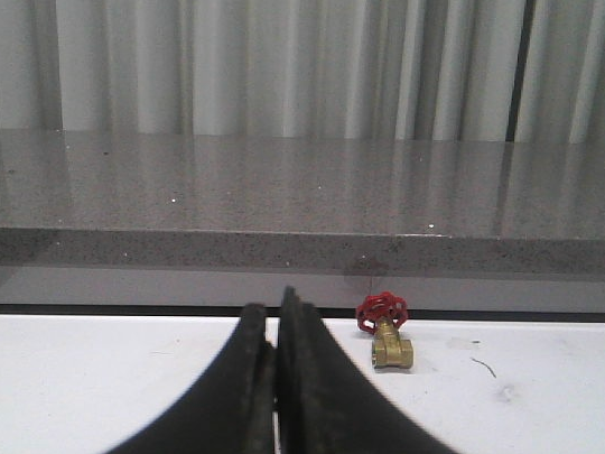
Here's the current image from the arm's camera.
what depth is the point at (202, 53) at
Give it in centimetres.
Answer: 111.3 centimetres
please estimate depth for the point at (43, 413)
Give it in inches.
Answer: 16.5 inches
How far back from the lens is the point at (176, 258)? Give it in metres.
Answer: 0.562 metres
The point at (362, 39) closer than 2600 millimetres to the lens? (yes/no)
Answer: Yes
